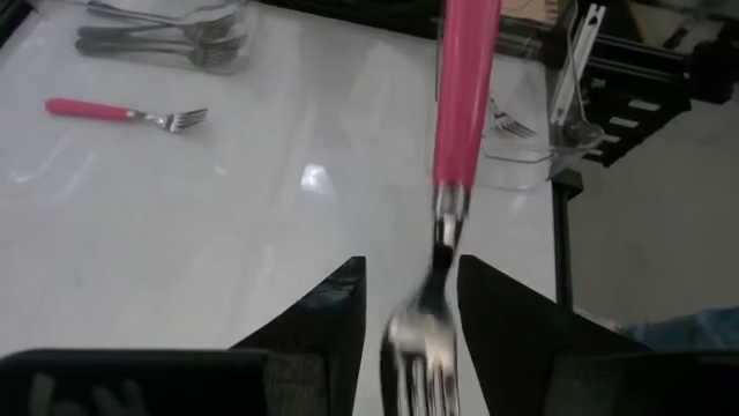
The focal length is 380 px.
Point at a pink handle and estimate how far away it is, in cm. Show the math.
Pixel: (463, 23)
Endpoints: (440, 90), (488, 95)
Apparent size = √((488 - 440)² + (95 - 90)²) = 48 px
Real size ≈ 1.3 cm
Depth = focal length × real size / apparent size = 380 × 1.3 / 48 = 10.3 cm
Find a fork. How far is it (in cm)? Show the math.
Pixel: (176, 121)
Endpoints: (47, 110), (201, 122)
Apparent size = √((201 - 47)² + (122 - 110)²) = 154 px
Real size ≈ 17.7 cm
Depth = focal length × real size / apparent size = 380 × 17.7 / 154 = 43.7 cm
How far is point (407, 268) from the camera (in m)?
0.41
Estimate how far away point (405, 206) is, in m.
0.44
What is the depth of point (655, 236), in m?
1.47
